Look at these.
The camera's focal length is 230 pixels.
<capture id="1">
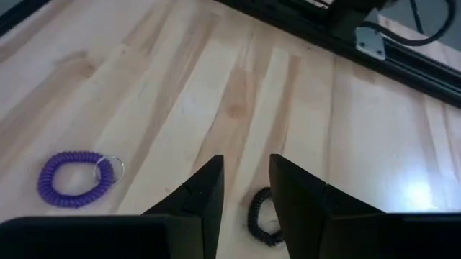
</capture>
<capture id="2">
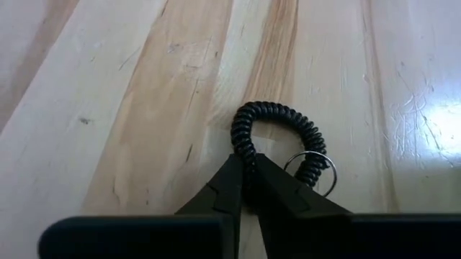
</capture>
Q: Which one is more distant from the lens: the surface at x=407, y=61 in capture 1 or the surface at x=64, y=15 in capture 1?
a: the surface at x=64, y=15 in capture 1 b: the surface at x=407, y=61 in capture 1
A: b: the surface at x=407, y=61 in capture 1
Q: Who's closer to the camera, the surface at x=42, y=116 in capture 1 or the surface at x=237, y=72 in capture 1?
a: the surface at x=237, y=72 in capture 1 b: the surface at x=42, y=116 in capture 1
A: b: the surface at x=42, y=116 in capture 1
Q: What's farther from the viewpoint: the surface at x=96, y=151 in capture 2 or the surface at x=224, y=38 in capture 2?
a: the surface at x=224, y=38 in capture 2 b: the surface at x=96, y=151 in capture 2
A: a: the surface at x=224, y=38 in capture 2
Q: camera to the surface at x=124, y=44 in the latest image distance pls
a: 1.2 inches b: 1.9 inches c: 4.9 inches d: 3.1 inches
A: c: 4.9 inches
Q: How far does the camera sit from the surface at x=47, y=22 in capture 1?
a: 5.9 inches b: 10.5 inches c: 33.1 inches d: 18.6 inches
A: b: 10.5 inches
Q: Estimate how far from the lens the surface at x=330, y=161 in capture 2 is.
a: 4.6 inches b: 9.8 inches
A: a: 4.6 inches
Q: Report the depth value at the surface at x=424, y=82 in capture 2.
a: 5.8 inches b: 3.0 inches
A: a: 5.8 inches
